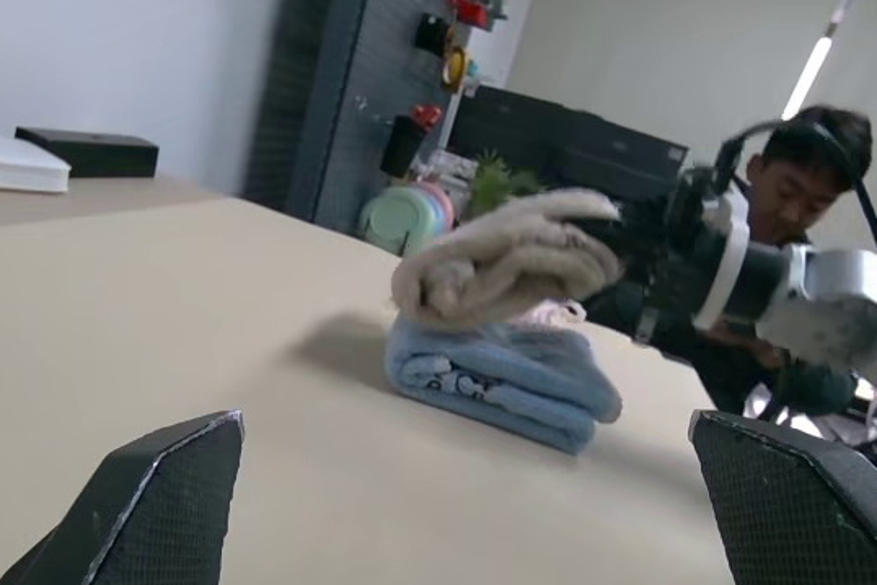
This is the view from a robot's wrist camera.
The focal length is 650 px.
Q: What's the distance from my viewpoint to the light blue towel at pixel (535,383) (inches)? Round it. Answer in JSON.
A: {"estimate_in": 16}
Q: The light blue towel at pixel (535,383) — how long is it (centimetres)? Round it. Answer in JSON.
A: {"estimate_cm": 15}
